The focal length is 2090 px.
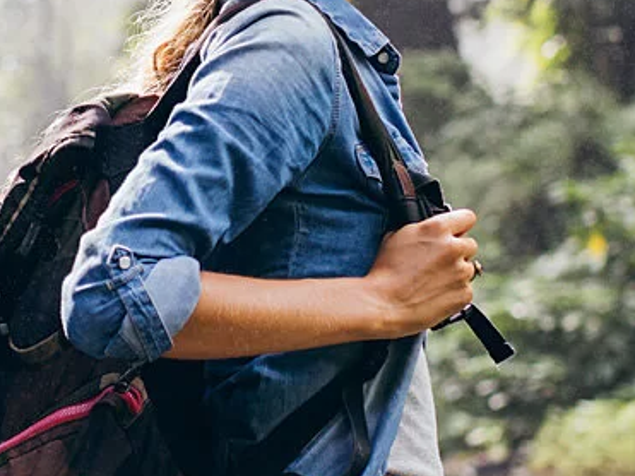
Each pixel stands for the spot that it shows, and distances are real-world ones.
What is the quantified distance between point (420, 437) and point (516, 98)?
19846 mm

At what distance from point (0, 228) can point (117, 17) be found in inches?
1005

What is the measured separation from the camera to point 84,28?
41123 millimetres

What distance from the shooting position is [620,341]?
16.4m

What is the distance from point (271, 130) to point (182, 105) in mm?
77

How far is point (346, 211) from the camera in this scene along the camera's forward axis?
6.02 ft

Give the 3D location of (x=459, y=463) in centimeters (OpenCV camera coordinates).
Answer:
(115, 182, 1680)

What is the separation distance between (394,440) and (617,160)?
1751 cm

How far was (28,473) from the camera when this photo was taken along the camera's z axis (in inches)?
69.7

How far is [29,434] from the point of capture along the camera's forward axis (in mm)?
1786

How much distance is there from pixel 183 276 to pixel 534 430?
50.6ft

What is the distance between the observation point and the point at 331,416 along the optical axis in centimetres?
181

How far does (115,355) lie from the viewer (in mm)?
1643

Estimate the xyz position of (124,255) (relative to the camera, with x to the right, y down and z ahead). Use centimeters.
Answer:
(-15, 1, 162)

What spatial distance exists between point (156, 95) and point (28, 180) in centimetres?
14

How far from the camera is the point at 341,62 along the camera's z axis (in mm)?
1794

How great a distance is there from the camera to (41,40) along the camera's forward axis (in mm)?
39333

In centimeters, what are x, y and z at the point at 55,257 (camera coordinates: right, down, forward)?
(-23, 2, 181)
